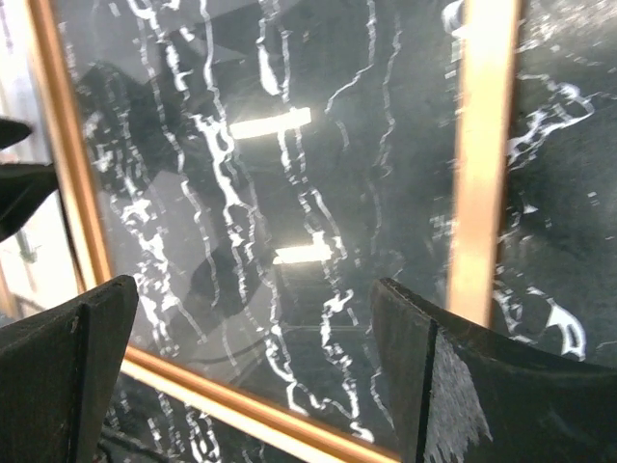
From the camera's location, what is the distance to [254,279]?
0.939 feet

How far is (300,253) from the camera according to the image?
26.0cm

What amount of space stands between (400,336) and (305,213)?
5.44 inches

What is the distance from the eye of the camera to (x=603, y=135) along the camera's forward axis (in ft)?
0.55

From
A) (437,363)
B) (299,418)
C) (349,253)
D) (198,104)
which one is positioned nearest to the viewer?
(437,363)

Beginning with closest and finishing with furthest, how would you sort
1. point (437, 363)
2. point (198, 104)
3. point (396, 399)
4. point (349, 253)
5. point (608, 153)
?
point (437, 363) → point (396, 399) → point (608, 153) → point (349, 253) → point (198, 104)

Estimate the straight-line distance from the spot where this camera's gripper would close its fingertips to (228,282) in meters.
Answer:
0.16

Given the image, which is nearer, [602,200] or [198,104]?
[602,200]

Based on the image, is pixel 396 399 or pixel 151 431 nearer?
pixel 396 399

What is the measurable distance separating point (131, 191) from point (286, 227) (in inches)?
5.81

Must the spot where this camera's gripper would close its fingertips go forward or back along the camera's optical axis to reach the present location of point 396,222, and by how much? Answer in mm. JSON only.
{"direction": "forward", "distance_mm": 73}

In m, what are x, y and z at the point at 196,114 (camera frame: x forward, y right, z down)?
(0.266, -0.073, -0.076)

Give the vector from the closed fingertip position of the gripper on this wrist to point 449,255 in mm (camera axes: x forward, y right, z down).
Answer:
(57, 87, -8)

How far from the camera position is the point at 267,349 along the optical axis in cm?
30.2

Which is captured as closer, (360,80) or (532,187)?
(532,187)

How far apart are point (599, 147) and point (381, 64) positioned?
9.5 centimetres

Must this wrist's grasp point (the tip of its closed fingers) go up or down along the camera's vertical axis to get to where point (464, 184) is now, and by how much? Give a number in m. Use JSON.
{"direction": "up", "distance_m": 0.039}

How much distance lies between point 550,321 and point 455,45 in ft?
0.43

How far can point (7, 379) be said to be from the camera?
0.07m

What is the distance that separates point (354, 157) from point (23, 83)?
0.32 meters

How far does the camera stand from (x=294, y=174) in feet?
0.80

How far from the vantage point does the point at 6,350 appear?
7.5cm

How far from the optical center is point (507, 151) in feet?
0.61

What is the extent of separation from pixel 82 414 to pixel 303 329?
0.610 feet

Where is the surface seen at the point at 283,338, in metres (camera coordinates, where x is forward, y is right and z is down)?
(0.290, -0.018, 0.074)

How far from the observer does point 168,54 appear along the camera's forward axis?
26.3 centimetres

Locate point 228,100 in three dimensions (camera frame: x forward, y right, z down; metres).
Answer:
(0.251, -0.049, -0.079)
